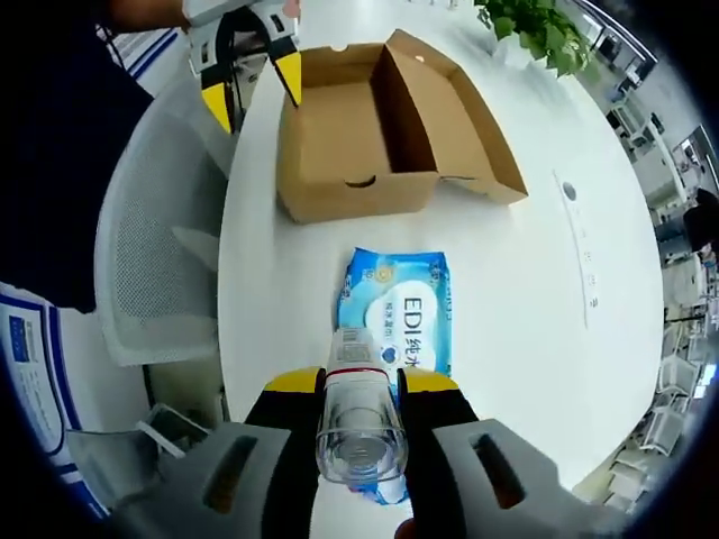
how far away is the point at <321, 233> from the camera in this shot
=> 28.9 centimeters, roughly.
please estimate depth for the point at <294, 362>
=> Close to 25.8 centimeters.
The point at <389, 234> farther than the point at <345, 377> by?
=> 19.9 centimeters.
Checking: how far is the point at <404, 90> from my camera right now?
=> It's 24.1 centimeters away.
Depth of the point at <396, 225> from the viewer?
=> I'd estimate 28.9 centimeters.
